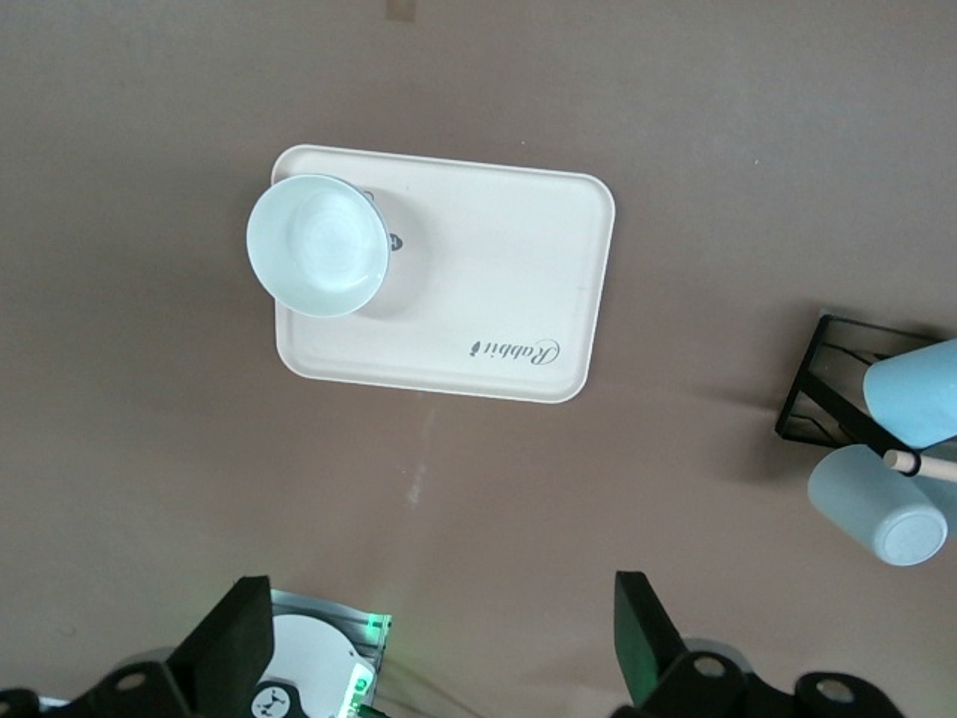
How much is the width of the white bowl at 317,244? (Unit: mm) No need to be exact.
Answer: 119
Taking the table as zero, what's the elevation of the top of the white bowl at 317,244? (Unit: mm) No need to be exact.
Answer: 53
